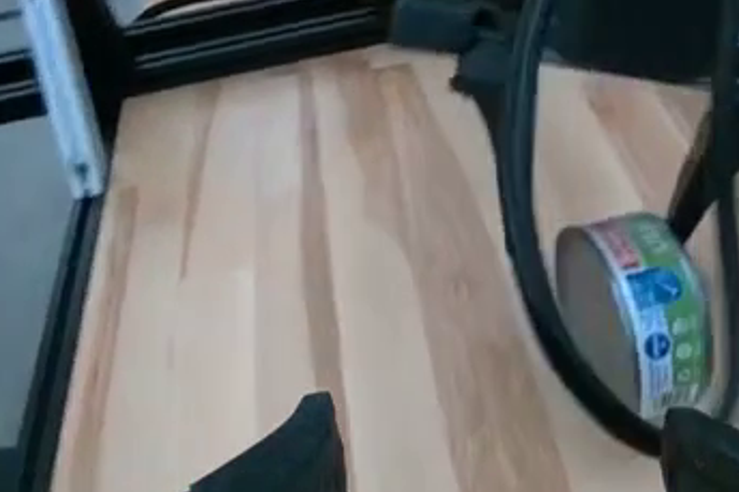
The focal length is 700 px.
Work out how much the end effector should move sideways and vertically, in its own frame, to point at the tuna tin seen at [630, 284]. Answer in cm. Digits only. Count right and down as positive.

[5.7, 2.4]

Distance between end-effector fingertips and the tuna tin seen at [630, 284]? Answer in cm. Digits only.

16.1

